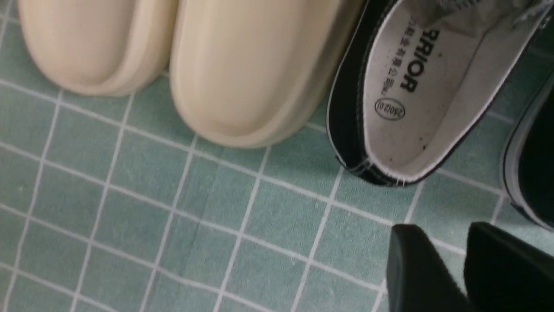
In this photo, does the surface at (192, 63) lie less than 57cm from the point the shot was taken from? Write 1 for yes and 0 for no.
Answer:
1
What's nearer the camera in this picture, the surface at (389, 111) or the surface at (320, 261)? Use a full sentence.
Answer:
Of the surface at (389, 111) and the surface at (320, 261), the shallower in depth is the surface at (389, 111).
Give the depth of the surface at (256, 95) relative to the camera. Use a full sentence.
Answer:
The distance between the camera and the surface at (256, 95) comes out to 23.5cm.
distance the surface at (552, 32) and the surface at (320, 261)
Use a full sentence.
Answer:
The Euclidean distance from the surface at (552, 32) to the surface at (320, 261) measures 19.5cm.
